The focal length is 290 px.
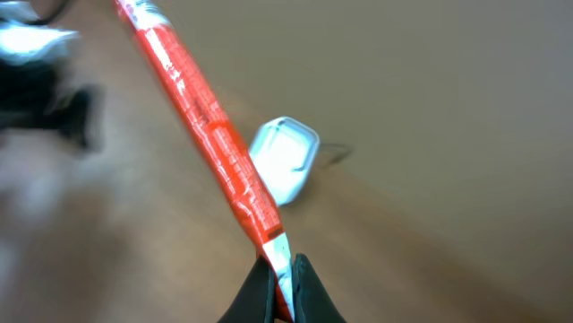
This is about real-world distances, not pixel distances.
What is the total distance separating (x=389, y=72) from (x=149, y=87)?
446 mm

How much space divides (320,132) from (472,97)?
10.61 inches

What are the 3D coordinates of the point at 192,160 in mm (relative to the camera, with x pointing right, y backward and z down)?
(-156, -495, -1)

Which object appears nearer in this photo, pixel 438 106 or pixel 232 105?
pixel 438 106

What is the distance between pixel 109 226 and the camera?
14.43 inches

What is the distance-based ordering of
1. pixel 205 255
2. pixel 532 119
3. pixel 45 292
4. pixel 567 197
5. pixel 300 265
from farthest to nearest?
pixel 567 197 → pixel 532 119 → pixel 205 255 → pixel 45 292 → pixel 300 265

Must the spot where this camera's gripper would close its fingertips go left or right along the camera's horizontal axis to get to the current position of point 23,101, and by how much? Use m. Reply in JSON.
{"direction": "left", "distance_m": 0.218}

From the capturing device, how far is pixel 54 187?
1.204 feet

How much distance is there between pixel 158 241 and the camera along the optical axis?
0.381 m

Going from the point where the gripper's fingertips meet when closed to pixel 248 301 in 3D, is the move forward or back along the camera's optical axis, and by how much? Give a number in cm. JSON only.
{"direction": "back", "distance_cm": 3.2}

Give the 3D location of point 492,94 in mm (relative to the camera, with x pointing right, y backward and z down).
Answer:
(322, -443, -102)

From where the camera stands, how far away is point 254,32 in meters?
0.545

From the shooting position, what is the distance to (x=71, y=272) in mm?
317

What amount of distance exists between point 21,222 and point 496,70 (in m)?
0.654

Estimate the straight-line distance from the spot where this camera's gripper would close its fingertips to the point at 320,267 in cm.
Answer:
40.3

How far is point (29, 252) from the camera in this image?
0.313m

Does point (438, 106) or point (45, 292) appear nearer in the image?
point (45, 292)

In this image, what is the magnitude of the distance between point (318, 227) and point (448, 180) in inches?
10.32

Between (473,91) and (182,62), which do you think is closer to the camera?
(182,62)

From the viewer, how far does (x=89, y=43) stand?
0.570 metres

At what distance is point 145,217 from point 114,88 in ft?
0.894

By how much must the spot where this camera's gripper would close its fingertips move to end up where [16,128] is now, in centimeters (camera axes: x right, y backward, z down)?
(-22.6, -14.9, -6.2)

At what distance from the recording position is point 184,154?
49.5 centimetres

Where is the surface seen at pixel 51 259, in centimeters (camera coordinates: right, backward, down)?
(-25.6, -31.7, 10.9)

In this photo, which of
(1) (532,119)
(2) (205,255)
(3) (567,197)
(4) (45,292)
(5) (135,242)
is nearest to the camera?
(4) (45,292)

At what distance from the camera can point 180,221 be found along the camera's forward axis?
41.3 cm

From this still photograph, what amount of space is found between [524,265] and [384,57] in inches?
19.55
